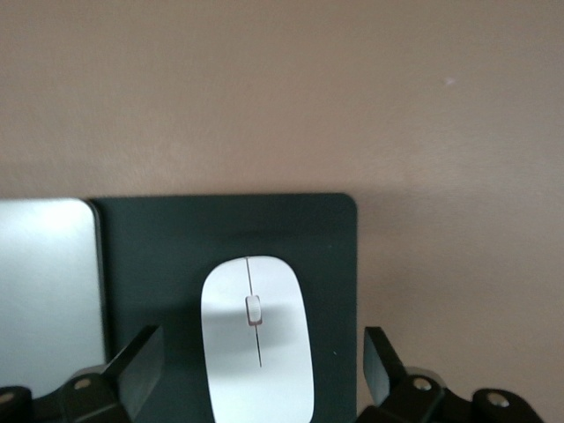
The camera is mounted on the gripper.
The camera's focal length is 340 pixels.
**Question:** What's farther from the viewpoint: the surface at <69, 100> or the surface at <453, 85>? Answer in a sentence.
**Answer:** It would be the surface at <453, 85>.

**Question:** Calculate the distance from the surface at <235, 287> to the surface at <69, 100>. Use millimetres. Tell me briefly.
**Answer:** Looks like 139 mm.

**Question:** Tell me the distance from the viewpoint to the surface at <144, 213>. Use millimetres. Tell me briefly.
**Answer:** Maybe 196 mm.

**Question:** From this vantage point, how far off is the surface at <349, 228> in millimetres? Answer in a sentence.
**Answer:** The surface at <349, 228> sits about 218 mm away.

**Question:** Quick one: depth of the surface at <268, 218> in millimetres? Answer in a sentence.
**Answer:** It's 208 mm away.

